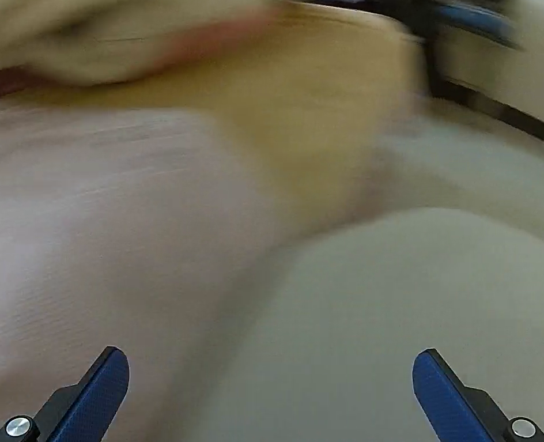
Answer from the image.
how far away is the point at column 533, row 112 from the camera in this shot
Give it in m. approximately 1.307 meters
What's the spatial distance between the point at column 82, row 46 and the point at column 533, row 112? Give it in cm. approximately 180.8 centimeters
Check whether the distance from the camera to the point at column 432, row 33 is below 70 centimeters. no
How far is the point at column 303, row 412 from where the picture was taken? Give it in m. approximately 0.140 meters
